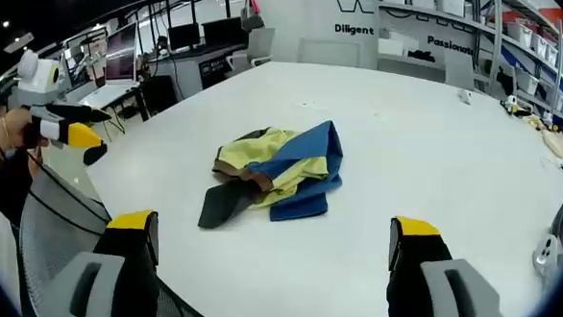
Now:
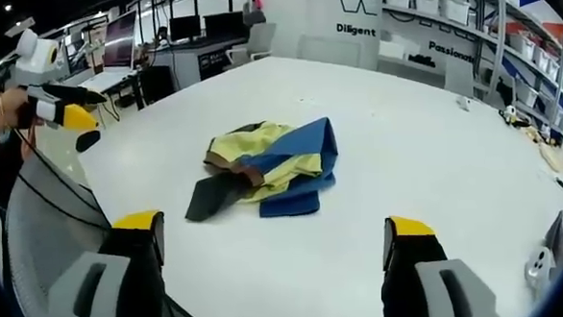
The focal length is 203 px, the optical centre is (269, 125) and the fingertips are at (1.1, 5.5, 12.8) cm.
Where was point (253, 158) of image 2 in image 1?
[261, 165]
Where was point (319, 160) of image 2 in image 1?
[325, 163]
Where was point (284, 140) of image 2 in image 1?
[290, 145]
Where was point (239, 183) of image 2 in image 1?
[249, 190]
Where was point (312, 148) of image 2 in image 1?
[318, 151]
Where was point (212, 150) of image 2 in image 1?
[220, 158]
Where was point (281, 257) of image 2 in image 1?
[292, 259]
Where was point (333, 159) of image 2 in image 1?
[339, 161]
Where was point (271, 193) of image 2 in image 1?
[280, 197]
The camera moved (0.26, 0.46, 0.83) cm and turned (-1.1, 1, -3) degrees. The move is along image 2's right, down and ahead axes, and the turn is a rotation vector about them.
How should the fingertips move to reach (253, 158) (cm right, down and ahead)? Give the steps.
Match in image 1: (261, 165)
Lens distortion: small
Without the rotation = (261, 165) rotated by (1.1, -1, 3) degrees = (256, 160)
Disparity in x = 256 − 253 = 3 px, too small to triangulate
Depth by eye ≈ 28.1 cm
Right of the camera = (x − centre x) × depth / focal length = (253 − 269) × 28.1 / 203 = -2.2 cm
Down from the camera = (y − centre y) × depth / focal length = (158 − 125) × 28.1 / 203 = 4.6 cm
Offset = (right, down, depth) − fingertips = (-2.2, 4.6, 28.1) − (1.1, 5.5, 12.8) = (-3.3, -0.9, 15.3) cm
Between the fingers? no
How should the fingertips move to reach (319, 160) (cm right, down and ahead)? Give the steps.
Match in image 1: (325, 163)
Lens distortion: small
Without the rotation = (325, 163) rotated by (1.1, -1, 3) degrees = (319, 162)
Disparity in y = 162 − 160 = 2 px, too small to triangulate
Depth by eye ≈ 34.8 cm
Right of the camera ≈ 8.8 cm
Down from the camera ≈ 6.2 cm
Offset = (right, down, depth) − fingertips = (8.8, 6.2, 34.8) − (1.1, 5.5, 12.8) = (7.7, 0.7, 22.0) cm
Between the fingers? no
